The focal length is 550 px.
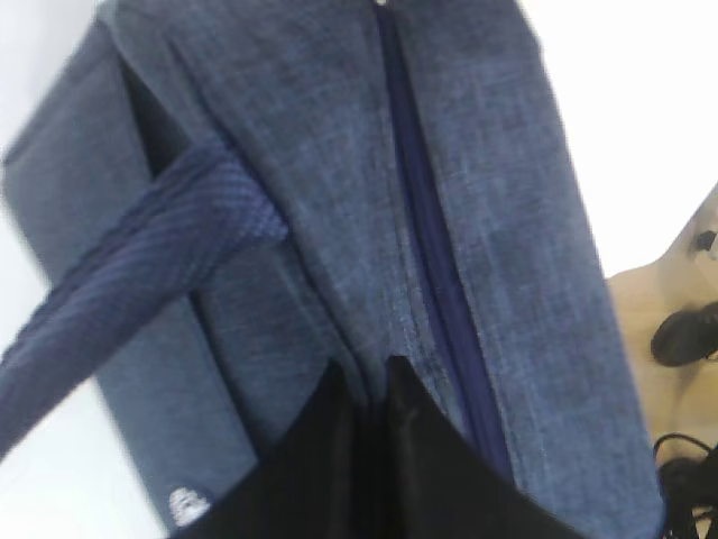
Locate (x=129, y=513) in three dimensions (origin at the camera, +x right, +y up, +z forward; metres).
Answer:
(-0.121, -0.138, 0.293)

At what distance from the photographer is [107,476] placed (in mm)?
291

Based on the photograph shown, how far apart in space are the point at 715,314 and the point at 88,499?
4.656 feet

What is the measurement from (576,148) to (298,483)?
1.311 feet

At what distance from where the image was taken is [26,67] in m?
0.279

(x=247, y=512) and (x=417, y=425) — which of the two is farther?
(x=417, y=425)

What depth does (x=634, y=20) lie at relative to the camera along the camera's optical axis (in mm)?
449

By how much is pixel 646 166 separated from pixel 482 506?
0.439 meters

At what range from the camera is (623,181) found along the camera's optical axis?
43.0cm

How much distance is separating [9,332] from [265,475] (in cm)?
26.3

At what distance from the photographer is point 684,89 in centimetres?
46.1

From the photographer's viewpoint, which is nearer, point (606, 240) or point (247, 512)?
point (247, 512)

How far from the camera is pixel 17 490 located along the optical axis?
27.7cm

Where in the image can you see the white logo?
(185, 506)

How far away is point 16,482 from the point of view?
277 millimetres

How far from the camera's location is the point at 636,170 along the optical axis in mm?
436

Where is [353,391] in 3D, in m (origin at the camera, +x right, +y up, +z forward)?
(-0.001, -0.025, 0.100)

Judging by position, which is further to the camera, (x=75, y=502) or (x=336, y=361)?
(x=75, y=502)
